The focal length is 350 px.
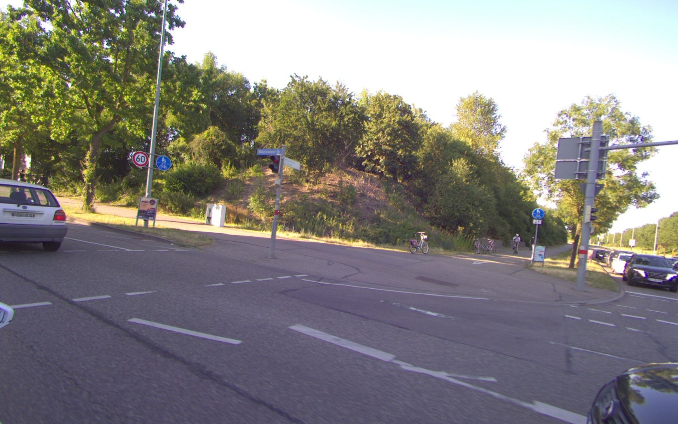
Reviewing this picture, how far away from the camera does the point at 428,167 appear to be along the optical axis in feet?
141

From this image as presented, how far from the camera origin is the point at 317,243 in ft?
54.1

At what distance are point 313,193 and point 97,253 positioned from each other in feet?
58.6

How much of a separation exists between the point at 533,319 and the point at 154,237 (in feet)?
37.7

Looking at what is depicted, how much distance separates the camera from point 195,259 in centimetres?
933

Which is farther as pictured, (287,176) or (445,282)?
(287,176)

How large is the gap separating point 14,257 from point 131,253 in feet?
7.81

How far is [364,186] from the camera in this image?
30463 millimetres

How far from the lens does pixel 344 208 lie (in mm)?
23170

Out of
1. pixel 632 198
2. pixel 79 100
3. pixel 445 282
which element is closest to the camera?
pixel 445 282

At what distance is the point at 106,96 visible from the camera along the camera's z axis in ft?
53.7

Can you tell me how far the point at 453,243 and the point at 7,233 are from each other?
23605 millimetres

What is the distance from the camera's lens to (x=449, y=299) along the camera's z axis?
870cm

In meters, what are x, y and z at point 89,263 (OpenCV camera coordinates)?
(-5.16, 0.82, 7.18)

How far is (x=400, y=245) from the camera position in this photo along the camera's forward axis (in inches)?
810

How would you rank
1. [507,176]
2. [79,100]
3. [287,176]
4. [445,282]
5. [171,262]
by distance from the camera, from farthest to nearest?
[507,176], [287,176], [79,100], [445,282], [171,262]

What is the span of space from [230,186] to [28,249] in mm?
19466

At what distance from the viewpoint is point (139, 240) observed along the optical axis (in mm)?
11628

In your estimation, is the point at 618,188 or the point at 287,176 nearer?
the point at 618,188

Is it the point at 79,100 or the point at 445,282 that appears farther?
the point at 79,100

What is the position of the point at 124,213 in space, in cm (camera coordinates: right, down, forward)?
(-1247, -44, 2010)

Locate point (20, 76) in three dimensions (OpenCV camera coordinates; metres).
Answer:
(-12.83, -5.60, 13.97)

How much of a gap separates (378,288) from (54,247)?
7.28 metres
